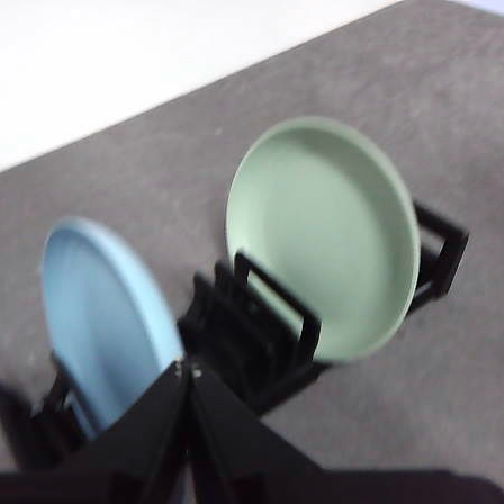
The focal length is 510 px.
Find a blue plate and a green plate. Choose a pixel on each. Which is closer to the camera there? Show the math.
Blue plate: at (109, 320), depth ≈ 39.4 cm
Green plate: at (320, 208), depth ≈ 43.6 cm
Depths: 39.4 < 43.6
Answer: blue plate
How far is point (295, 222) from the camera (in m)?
0.458
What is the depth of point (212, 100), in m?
0.812
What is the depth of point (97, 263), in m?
0.377
